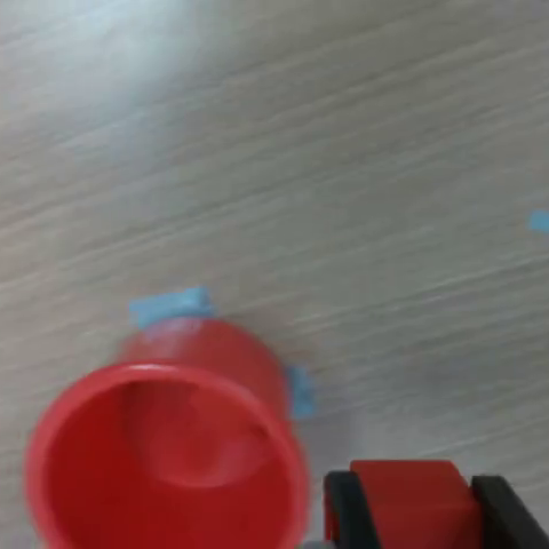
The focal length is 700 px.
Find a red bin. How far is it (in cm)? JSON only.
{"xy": [169, 451], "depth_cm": 30.8}
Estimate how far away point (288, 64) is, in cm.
26.4
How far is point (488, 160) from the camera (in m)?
0.270
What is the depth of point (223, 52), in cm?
26.4
